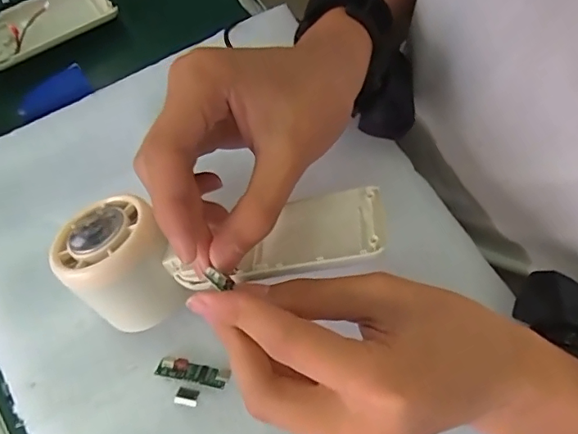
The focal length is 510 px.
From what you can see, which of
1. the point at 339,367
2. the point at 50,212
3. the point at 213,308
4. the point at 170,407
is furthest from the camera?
the point at 50,212

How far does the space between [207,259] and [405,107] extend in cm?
16.1

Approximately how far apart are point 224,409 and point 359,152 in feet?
0.563

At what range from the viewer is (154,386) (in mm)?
279

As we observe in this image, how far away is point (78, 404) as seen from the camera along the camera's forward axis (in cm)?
27.7

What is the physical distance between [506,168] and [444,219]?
0.235 ft

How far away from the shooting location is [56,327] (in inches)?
11.64

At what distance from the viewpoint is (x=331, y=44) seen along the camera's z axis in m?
0.274

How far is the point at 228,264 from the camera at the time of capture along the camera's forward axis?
0.224 meters

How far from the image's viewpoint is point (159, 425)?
274mm

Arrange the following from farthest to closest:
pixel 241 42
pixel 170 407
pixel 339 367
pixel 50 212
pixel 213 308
pixel 241 42 > pixel 50 212 > pixel 170 407 > pixel 213 308 > pixel 339 367

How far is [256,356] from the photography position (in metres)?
0.206

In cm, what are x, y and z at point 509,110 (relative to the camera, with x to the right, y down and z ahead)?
(11.3, -5.5, 25.9)

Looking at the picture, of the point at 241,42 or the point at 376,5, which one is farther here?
the point at 241,42

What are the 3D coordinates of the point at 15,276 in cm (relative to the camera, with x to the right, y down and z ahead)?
(-16.6, 3.6, 30.8)

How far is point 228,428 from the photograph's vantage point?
0.273m

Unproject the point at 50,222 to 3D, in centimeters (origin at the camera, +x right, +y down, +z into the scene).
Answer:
(-15.3, 0.3, 32.5)

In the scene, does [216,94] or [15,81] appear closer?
[216,94]

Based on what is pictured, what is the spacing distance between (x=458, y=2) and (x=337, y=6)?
6.6cm

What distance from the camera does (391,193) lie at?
339mm

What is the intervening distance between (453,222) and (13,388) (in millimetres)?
289

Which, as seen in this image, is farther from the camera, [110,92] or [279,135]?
[110,92]

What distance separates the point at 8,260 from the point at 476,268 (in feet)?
1.007
